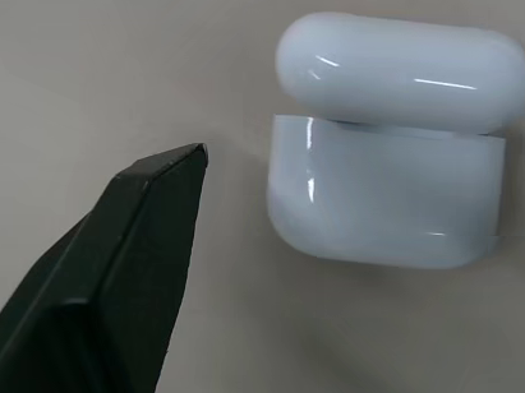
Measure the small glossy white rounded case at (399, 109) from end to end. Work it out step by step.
True span: about 4.6 cm
Edge pixels: (382, 263), (409, 22)
Span in pixels = sqrt((409 - 382)^2 + (263 - 22)^2) = 243 px
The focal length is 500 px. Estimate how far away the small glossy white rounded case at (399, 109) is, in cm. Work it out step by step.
Distance = focal length * true span / span in pixels = 500 * 4.6 / 243 = 9.5 cm
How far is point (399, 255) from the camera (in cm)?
9.6
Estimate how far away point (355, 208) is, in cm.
9.7
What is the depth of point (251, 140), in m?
0.111
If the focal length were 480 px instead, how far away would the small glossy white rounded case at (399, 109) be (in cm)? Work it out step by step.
Distance = focal length * true span / span in pixels = 480 * 4.6 / 243 = 9.1 cm
